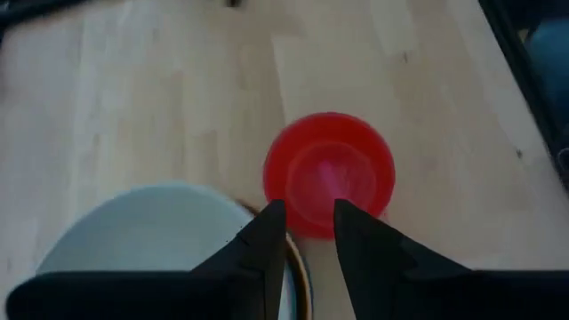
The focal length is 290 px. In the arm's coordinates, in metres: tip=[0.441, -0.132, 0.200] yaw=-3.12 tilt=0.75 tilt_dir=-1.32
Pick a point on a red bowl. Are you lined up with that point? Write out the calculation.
Red bowl: pixel (329, 161)
Going straight down, the gripper lands at: (338, 251)
Offset right in the image ≈ -0.004 m
Offset up in the image ≈ 0.093 m
Image right, in the arm's axes = (cos(yaw), sin(yaw)) = (cos(-3.12), sin(-3.12)) = (-1.000, -0.022)
Image up, in the arm's axes = (-sin(yaw), cos(yaw)) = (0.022, -1.000)
Move = offset right × image right + offset up × image up = -0.004 × (-1.000, -0.022) + 0.093 × (0.022, -1.000) = (0.006, -0.093) m
New position = tip + move = (0.441, -0.132) + (0.006, -0.093) = (0.447, -0.225) m
Distance to move = √(0.006² + (-0.093)²) = 0.093 m
Lined up (within 0.02 m)? 0.093 ≥ 0.02, so no
